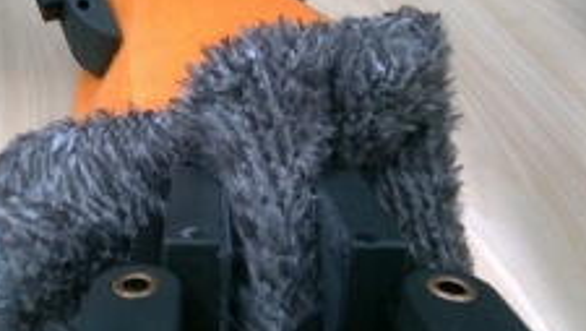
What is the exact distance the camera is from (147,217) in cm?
8.1

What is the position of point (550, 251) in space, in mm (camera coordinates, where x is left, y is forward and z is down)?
(-98, 237, 33)

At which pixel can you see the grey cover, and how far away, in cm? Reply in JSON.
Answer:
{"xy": [277, 142], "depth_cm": 8.2}

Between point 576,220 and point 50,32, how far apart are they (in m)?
0.29

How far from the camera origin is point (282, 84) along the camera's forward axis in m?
0.08

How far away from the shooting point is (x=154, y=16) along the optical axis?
130mm

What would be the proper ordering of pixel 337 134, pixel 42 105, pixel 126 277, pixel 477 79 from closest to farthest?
pixel 126 277 → pixel 337 134 → pixel 42 105 → pixel 477 79

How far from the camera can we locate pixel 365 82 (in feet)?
0.27

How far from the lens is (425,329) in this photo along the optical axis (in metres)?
0.07

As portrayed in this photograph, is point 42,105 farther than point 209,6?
Yes

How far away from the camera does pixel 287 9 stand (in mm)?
138

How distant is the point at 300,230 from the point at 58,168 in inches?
1.43

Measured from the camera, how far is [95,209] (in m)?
0.08

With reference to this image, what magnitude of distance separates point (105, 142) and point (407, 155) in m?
0.05

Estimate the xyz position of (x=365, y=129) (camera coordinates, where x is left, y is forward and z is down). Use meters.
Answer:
(-0.010, 0.086, -0.005)

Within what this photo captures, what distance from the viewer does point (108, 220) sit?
7.8cm

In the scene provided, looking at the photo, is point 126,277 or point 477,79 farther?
point 477,79

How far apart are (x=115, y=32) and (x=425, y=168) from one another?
0.08m
